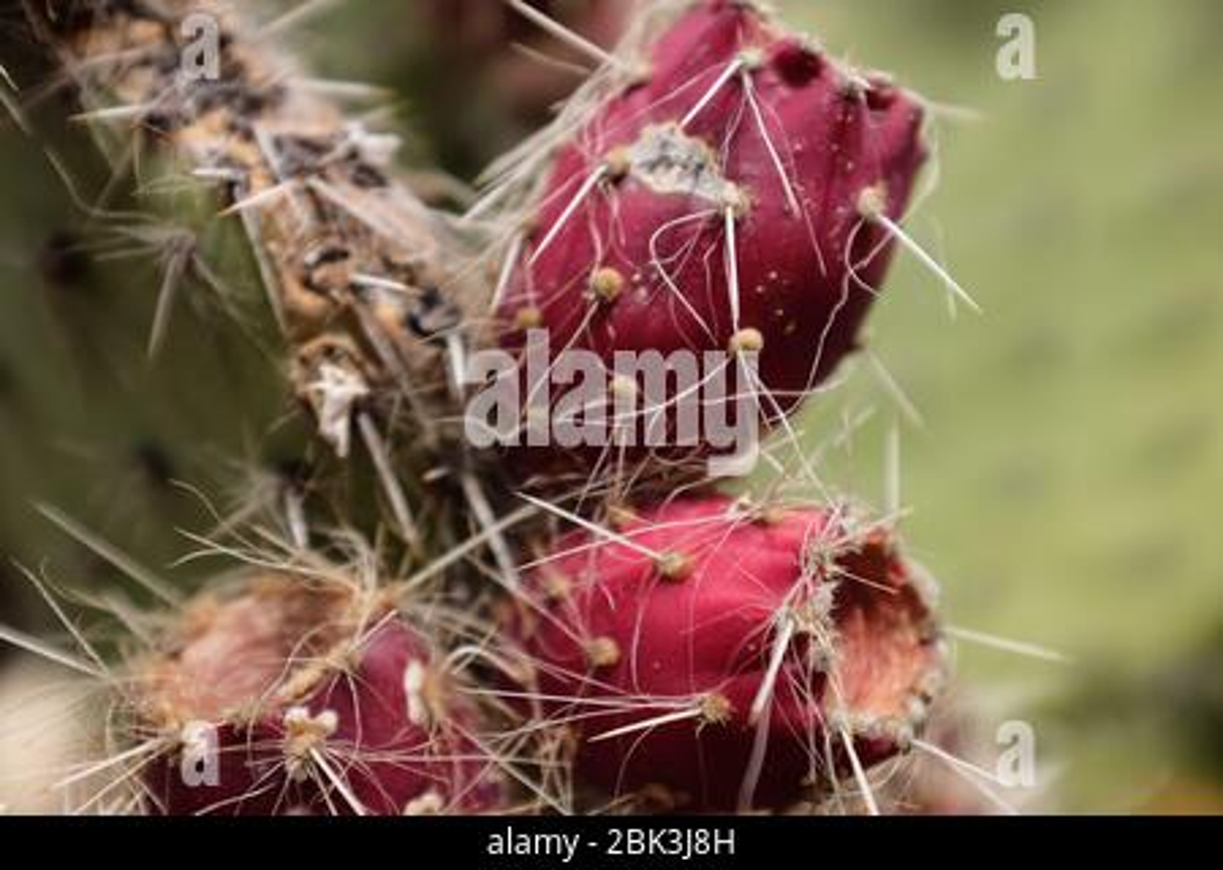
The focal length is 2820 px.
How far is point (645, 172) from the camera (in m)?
0.31
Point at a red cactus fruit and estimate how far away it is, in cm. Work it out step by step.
Pixel: (732, 651)
Edges: (525, 651), (938, 656)
Size in the image = sqrt((938 - 525)^2 + (656 - 651)^2) = 413 px
Physical size ≈ 4.4 cm
Depth = focal length * physical size / size in the image = 2820 * 4.4 / 413 = 30.0 cm
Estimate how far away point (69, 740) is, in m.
0.32
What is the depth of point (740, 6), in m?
0.31
